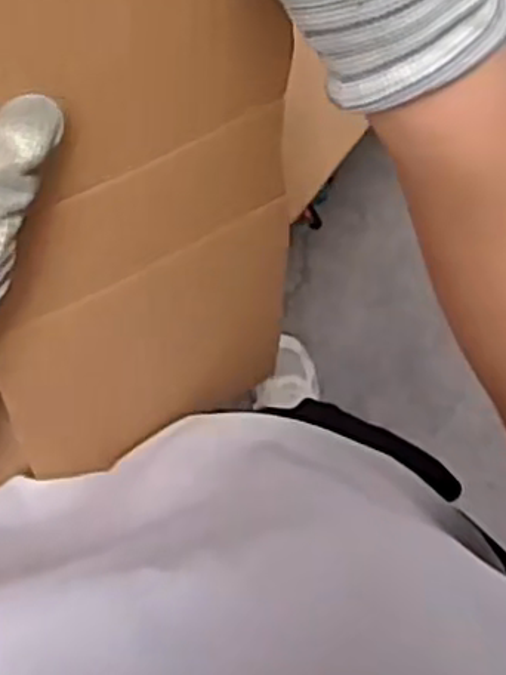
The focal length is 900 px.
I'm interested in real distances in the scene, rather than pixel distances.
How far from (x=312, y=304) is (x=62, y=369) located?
1.00 meters

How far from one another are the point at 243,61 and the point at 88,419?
217 mm

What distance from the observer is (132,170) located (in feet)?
1.11

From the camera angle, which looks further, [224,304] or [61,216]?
[224,304]

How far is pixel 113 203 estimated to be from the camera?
1.137 feet

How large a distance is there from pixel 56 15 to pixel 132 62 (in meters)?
0.04

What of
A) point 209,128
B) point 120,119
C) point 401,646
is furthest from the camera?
point 209,128

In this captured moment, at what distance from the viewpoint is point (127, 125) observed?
319mm

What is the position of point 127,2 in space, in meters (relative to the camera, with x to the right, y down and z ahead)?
(-0.040, -0.107, 0.275)

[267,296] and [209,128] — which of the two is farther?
[267,296]

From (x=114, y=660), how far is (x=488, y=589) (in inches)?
4.58

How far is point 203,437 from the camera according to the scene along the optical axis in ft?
1.69

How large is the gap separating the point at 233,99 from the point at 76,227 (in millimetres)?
79

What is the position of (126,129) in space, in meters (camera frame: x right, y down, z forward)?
(-0.046, -0.076, 0.321)

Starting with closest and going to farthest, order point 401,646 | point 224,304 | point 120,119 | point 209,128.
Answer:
point 401,646
point 120,119
point 209,128
point 224,304

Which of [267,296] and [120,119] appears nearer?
[120,119]

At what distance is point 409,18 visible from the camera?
23.9 centimetres

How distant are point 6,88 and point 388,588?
0.20 meters

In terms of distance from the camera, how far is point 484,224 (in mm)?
313

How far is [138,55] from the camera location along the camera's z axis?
296mm

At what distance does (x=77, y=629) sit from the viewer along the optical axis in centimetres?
31.0

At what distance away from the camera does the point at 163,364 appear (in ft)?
1.55

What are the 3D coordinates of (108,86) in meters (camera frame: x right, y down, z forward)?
(-0.049, -0.086, 0.297)
